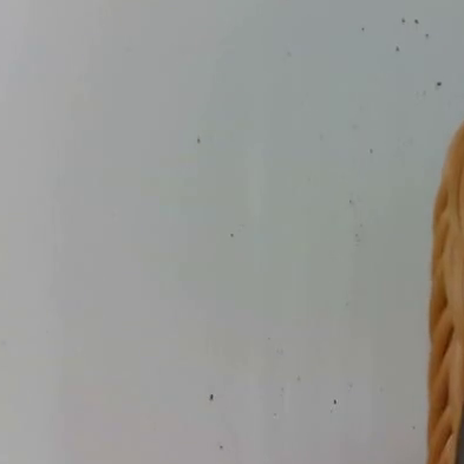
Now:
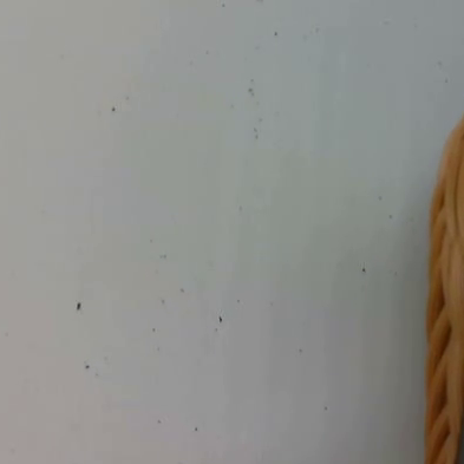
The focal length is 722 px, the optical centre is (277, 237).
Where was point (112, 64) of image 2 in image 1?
[229, 198]
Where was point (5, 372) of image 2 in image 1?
[155, 456]
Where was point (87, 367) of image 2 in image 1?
[221, 450]
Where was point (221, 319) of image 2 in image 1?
[333, 405]
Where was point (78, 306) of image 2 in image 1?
[211, 399]
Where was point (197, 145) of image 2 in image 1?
[304, 256]
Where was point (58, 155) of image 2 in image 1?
[189, 277]
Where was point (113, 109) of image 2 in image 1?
[232, 234]
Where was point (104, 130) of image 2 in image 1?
[225, 252]
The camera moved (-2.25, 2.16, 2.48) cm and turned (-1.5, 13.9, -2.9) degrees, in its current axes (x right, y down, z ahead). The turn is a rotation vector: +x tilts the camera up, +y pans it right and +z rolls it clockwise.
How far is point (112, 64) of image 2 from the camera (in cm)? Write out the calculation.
Same point in image 1: (229, 198)
Lens distortion: small
With the camera's turn undone = (229, 198) rotated by (1.5, -13.9, 2.9) degrees = (49, 170)
Disparity in y = 170 - 64 = 106 px
Pixels from centre = 170 - 237 = -67 px
Depth = (focal length · move down - pixels from centre · move ahead) / disparity = (722 · 2.16 - (-67) · 2.48) / 106 = (1559.52 - (-166.16)) / 106 = 1725.68 / 106 = 16.3 cm
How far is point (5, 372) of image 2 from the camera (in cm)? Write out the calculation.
Same point in image 1: (155, 456)
Lens distortion: small
With the camera's turn undone = (155, 456) rotated by (1.5, -13.9, 2.9) degrees = (-47, 440)
Disparity in y = 440 - 372 = 68 px
Pixels from centre = 440 - 237 = 203 px
Depth = (focal length · move down - pixels from centre · move ahead) / disparity = (722 · 2.16 - 203 · 2.48) / 68 = (1559.52 - 503.44) / 68 = 1056.08 / 68 = 15.5 cm
